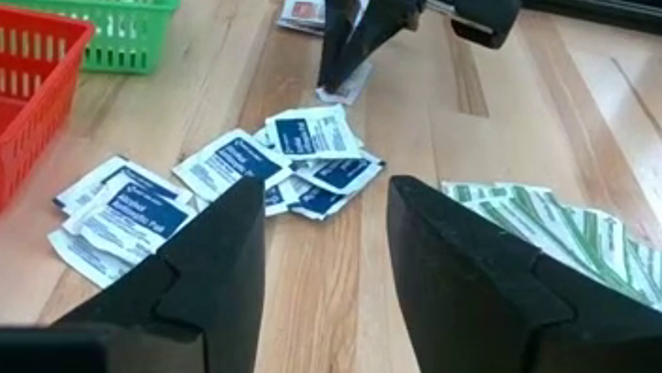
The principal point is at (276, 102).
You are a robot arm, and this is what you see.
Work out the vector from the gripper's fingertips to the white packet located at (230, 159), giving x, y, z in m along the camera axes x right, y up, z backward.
(-0.035, -0.013, -0.231)
